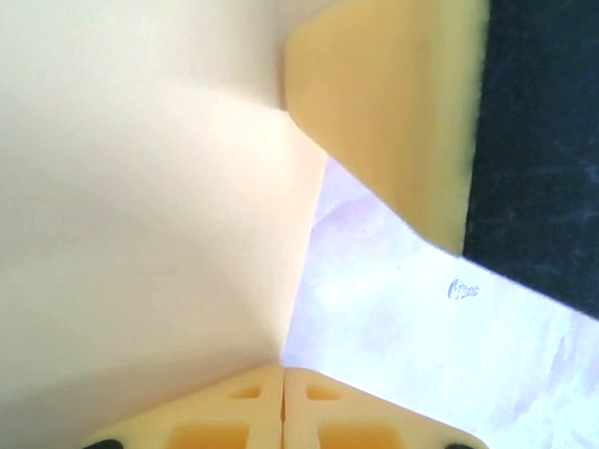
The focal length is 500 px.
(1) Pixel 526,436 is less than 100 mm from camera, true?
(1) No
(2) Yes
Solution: (1) No
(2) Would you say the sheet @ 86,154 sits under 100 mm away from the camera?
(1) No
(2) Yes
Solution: (2) Yes
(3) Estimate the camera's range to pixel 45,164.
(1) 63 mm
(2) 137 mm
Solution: (1) 63 mm
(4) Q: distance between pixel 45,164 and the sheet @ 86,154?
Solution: 5 mm
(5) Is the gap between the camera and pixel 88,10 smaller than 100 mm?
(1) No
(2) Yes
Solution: (2) Yes
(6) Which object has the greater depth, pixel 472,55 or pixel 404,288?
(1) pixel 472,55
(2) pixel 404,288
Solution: (2) pixel 404,288
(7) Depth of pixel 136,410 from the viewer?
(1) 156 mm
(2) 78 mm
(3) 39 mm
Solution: (2) 78 mm
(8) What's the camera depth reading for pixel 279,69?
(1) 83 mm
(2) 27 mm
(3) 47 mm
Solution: (1) 83 mm
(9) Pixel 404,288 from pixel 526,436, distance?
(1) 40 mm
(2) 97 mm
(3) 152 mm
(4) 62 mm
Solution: (2) 97 mm
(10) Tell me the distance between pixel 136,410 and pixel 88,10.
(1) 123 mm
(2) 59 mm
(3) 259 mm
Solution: (2) 59 mm
